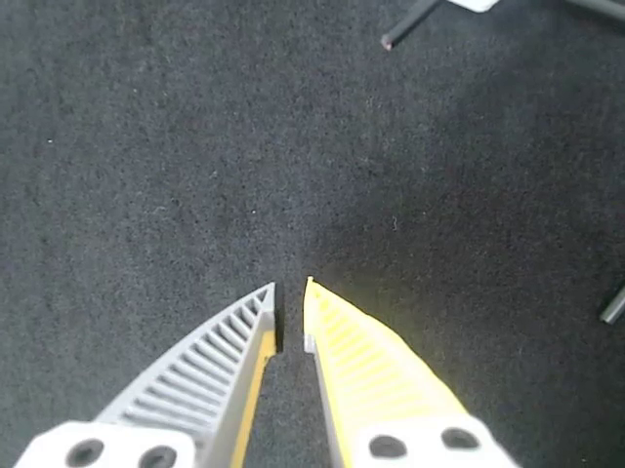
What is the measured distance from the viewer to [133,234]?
0.153 meters

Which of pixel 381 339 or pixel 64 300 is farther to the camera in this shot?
pixel 64 300

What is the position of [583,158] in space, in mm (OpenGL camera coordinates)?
(88, 22, -138)

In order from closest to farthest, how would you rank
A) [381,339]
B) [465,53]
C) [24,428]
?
[381,339] < [465,53] < [24,428]

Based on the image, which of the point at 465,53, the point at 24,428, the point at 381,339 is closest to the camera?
the point at 381,339

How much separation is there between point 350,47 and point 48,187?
0.113 meters

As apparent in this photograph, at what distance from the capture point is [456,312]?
145mm

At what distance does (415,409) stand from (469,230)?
77mm

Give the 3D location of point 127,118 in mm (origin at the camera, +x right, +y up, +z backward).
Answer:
(-59, 37, -150)

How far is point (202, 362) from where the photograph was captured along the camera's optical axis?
0.092 metres

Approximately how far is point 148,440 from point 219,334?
3.7cm

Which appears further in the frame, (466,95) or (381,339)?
(466,95)

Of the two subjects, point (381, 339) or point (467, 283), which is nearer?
point (381, 339)

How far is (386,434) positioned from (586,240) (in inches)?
4.16

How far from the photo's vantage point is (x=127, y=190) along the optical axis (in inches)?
5.98

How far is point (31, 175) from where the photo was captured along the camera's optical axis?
155 mm

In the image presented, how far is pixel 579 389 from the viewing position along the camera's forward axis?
5.64 inches

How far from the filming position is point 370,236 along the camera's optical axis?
5.74 inches

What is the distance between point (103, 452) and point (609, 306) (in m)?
0.147

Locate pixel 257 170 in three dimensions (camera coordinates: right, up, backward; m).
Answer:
(-0.015, 0.019, -0.148)

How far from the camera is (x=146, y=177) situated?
0.495 feet

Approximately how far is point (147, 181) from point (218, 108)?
3.4 centimetres

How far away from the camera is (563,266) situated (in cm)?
14.1
